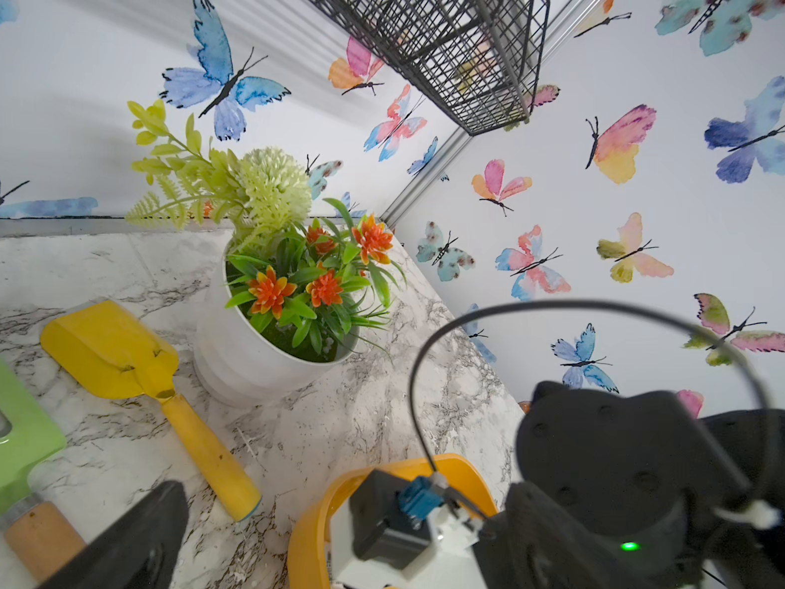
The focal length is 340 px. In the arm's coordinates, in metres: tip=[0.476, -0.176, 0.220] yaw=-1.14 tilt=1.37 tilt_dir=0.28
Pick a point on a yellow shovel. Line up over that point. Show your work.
Yellow shovel: at (98, 341)
Going straight down, the gripper lands: below the image
Offset right in the image ≈ -0.099 m
Offset up in the image ≈ 0.134 m
Image right, in the arm's axes = (cos(yaw), sin(yaw)) = (cos(-1.14), sin(-1.14)) = (0.418, -0.909)
Image up, in the arm's axes = (-sin(yaw), cos(yaw)) = (0.909, 0.418)
Move = offset right · image right + offset up · image up = -0.099 · (0.418, -0.909) + 0.134 · (0.909, 0.418) = (0.080, 0.146) m
Target = tip + move = (0.476, -0.176) + (0.080, 0.146) = (0.556, -0.030) m
Length of the move = √(0.080² + 0.146²) = 0.166 m
Lined up before moving (within 0.02 m)? 0.166 ≥ 0.02, so no
